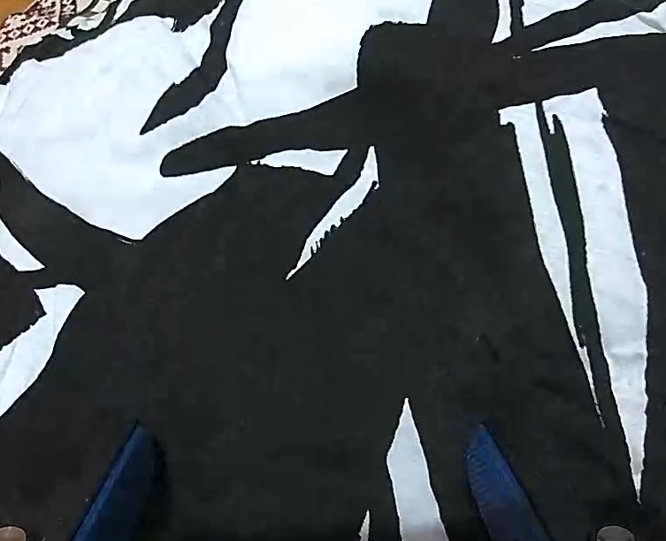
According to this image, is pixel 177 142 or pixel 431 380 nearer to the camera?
pixel 431 380

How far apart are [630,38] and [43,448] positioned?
0.19m

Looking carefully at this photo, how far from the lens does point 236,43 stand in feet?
0.61

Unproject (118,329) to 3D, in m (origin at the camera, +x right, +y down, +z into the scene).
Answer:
(-0.054, 0.015, 0.131)

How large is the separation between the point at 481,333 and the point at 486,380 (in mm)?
11

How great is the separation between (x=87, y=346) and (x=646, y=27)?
182 millimetres

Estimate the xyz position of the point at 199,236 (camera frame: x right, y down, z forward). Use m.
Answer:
(-0.037, -0.010, 0.151)

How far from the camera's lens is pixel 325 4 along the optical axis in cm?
18.0

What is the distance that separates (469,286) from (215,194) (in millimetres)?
80

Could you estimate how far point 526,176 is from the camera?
13.1 cm

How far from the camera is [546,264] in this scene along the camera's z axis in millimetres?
123

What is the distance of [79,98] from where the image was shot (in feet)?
0.68

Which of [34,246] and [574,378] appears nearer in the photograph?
[574,378]

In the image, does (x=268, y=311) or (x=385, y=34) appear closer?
(x=268, y=311)

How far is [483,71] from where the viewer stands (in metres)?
0.14

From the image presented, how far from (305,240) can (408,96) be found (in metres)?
0.05

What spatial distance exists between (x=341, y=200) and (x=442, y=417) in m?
0.07

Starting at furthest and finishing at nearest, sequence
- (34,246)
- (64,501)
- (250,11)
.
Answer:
(250,11) → (34,246) → (64,501)

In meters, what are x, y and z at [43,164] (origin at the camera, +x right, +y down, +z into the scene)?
(-0.114, -0.043, 0.193)

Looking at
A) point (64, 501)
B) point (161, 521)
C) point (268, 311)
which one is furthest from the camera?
point (268, 311)

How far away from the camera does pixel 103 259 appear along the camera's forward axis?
0.15 metres

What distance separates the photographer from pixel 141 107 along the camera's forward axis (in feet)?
0.62

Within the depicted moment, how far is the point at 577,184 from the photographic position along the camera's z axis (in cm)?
12.6
